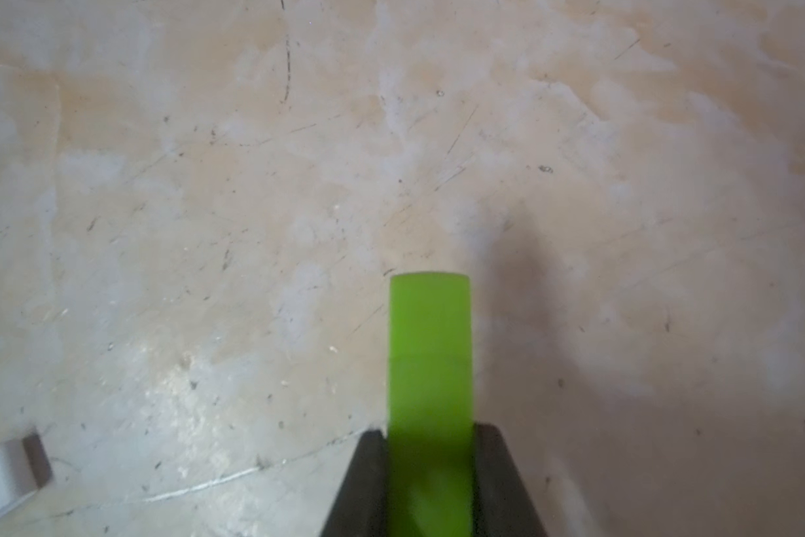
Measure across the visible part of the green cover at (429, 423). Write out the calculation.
Physical size ≈ 1.7 cm
Opposite edges: (388, 423), (472, 424)
Apparent size = √((472 − 388)² + (424 − 423)²) = 84 px
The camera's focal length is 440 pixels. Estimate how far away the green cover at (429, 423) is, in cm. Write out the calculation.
Distance from the camera = focal length × physical size / apparent size = 440 × 1.7 / 84 = 8.9 cm
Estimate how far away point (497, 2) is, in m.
0.15
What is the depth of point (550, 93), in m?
0.14
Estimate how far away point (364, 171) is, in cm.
14.3
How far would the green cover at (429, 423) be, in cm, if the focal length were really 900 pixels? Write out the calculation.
Distance from the camera = focal length × physical size / apparent size = 900 × 1.7 / 84 = 18.2 cm
